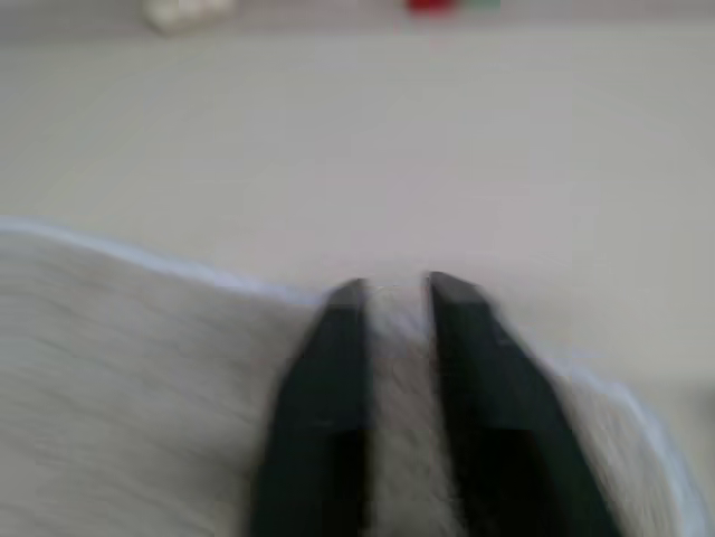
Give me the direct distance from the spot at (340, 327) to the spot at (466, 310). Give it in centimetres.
2.3 cm
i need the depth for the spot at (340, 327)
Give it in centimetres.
7.7 cm
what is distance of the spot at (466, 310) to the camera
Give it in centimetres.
7.8 cm
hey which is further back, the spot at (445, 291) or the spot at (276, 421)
the spot at (445, 291)
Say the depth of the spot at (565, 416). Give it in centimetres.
6.4 cm
